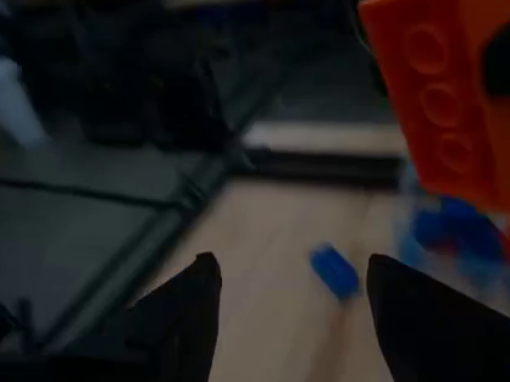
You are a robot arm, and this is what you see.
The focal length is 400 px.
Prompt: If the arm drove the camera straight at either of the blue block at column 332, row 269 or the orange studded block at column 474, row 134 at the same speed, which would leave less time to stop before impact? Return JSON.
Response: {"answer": "the orange studded block"}

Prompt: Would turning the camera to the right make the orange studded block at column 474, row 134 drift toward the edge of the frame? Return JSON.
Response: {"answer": "no"}

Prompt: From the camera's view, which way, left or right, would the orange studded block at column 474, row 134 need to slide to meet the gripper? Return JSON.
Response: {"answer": "left"}

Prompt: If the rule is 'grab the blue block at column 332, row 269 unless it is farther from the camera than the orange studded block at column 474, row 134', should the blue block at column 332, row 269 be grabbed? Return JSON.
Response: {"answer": "no"}

